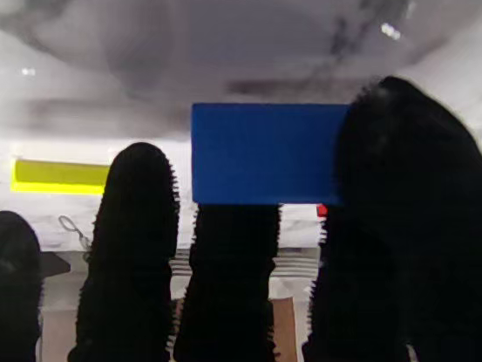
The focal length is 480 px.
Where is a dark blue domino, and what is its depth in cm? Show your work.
Position in the image: (262, 153)
Opposite edges: (269, 104), (269, 205)
Apparent size = 205 - 104 = 101 px
Actual size ≈ 2.3 cm
Depth = focal length · actual size / apparent size = 480 · 2.3 / 101 = 10.9 cm
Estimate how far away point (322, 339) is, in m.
0.12
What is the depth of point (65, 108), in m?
0.11
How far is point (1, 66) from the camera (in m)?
0.09
